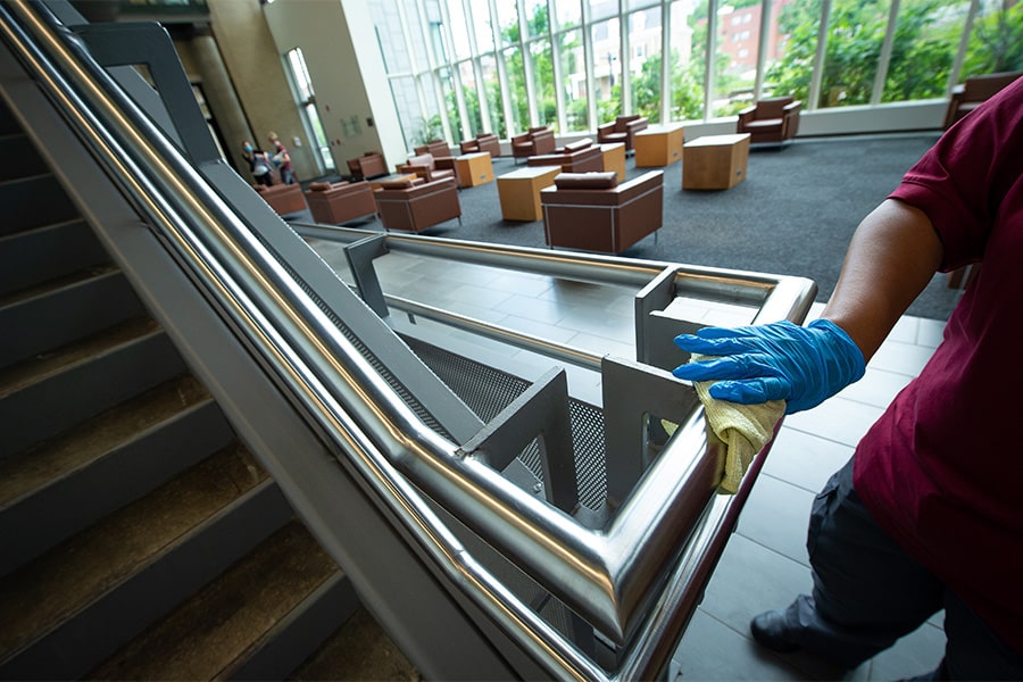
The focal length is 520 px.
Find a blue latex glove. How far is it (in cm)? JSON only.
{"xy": [773, 363], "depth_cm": 62.4}
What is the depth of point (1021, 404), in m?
0.649
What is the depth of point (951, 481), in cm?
73.9
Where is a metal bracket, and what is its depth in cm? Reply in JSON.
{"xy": [638, 418], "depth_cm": 61.7}
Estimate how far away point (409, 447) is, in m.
0.512
